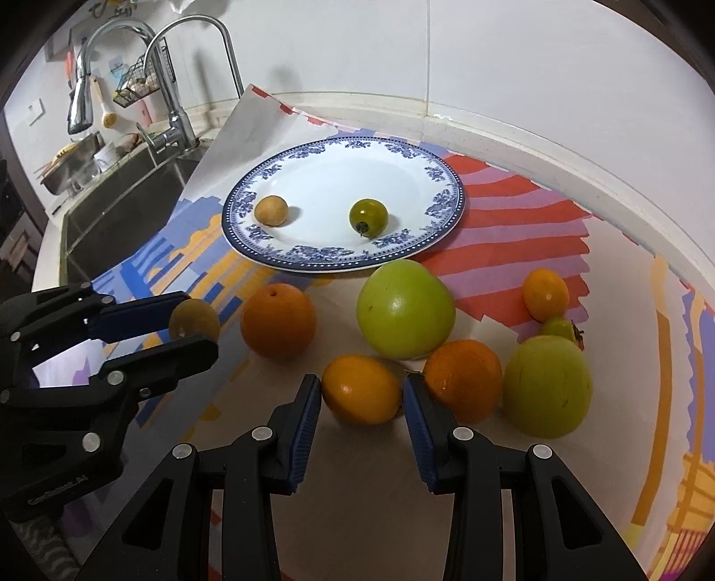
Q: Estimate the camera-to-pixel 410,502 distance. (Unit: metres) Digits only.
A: 0.106
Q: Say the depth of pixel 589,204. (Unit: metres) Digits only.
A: 0.200
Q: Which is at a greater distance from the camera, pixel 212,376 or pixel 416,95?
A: pixel 416,95
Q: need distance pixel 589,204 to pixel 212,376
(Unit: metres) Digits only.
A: 0.367
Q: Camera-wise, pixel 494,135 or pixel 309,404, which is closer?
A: pixel 309,404
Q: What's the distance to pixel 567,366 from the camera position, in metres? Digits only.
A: 0.092
